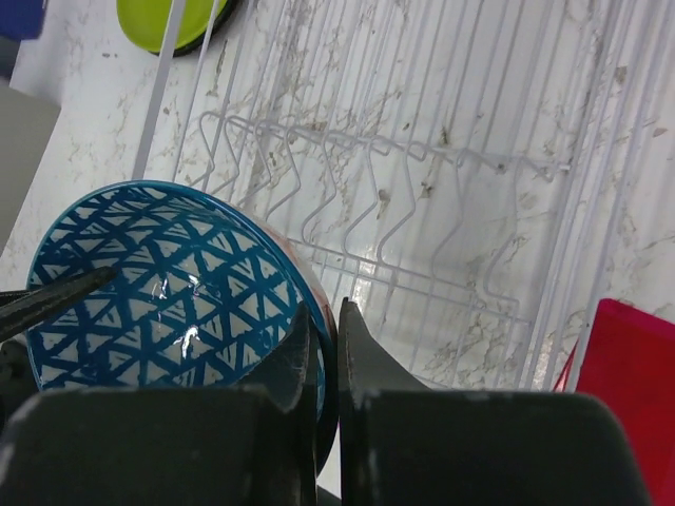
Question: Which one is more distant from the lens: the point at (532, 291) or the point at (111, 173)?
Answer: the point at (111, 173)

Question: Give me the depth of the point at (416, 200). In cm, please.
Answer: ~33.8 centimeters

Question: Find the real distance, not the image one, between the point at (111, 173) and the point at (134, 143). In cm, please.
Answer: ~4.6 centimeters

